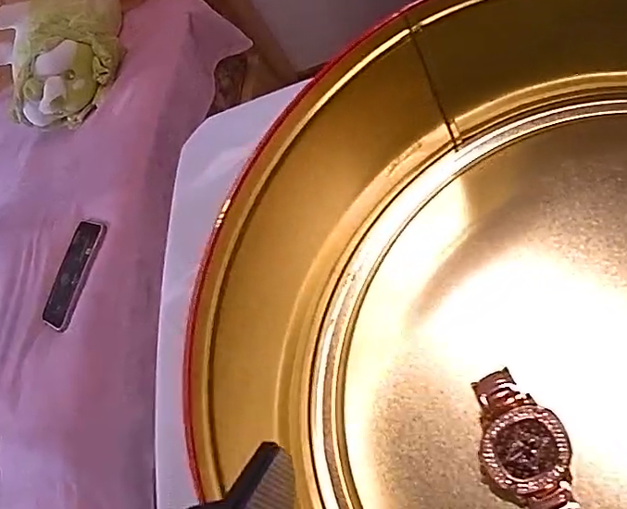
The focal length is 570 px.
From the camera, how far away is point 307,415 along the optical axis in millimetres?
218

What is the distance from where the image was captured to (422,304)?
0.22 metres

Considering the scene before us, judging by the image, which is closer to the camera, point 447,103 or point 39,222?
point 447,103

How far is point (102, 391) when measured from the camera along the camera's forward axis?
0.62 meters

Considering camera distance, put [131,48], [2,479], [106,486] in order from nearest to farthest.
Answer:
[106,486]
[2,479]
[131,48]

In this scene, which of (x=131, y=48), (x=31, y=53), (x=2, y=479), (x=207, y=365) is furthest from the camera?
(x=131, y=48)

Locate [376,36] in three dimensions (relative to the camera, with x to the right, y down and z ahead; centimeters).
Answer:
(1.9, -7.8, 19.3)

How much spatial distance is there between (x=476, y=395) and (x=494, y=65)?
13.5 centimetres

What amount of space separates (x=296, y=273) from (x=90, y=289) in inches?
21.89

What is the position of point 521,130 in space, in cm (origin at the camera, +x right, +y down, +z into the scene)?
(8.9, -5.6, 23.5)

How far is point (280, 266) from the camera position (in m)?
0.21

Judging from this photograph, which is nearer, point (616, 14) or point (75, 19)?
point (616, 14)

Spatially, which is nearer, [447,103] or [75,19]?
[447,103]

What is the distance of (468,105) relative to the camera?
0.771ft

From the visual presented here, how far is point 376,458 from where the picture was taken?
0.657ft

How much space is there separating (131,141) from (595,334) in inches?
28.79

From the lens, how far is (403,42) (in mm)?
201

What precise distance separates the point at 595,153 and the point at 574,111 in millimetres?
24

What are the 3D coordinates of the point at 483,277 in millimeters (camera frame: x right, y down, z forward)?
(66, 9, 214)

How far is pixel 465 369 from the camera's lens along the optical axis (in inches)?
7.87

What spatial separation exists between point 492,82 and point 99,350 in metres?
0.57

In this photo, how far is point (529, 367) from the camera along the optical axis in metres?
0.19

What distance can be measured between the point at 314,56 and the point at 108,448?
1060 millimetres
